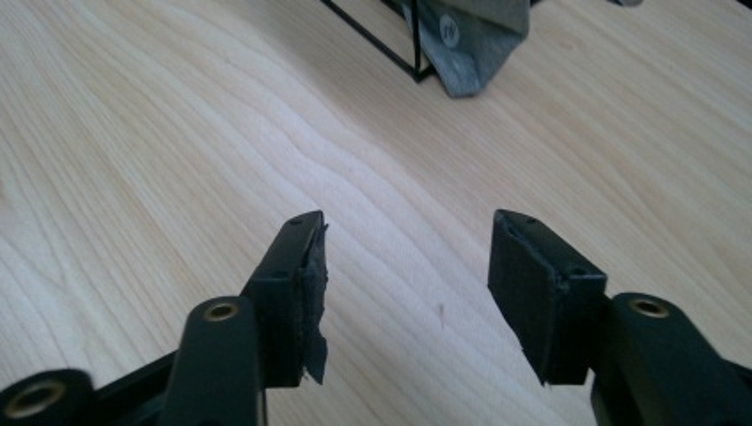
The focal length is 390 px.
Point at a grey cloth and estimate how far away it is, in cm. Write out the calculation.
Pixel: (474, 31)
Opposite edges: (423, 48), (513, 48)
Span in pixels = 513 - 423 = 90 px
Real span: about 4.8 cm
Depth = focal length * real span / span in pixels = 390 * 4.8 / 90 = 20.8 cm
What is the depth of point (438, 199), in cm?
18.4
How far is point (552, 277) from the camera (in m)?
0.070
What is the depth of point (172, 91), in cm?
18.8
